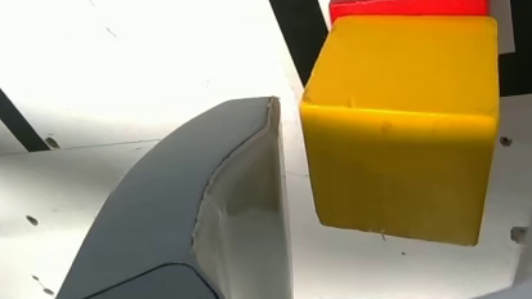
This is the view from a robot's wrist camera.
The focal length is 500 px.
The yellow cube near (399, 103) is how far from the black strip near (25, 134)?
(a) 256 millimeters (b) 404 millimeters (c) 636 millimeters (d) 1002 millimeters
a
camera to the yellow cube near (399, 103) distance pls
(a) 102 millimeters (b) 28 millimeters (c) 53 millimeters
a
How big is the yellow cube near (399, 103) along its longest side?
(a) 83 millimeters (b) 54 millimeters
b
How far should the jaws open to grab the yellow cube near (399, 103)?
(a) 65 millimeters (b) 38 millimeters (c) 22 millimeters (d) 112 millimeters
b
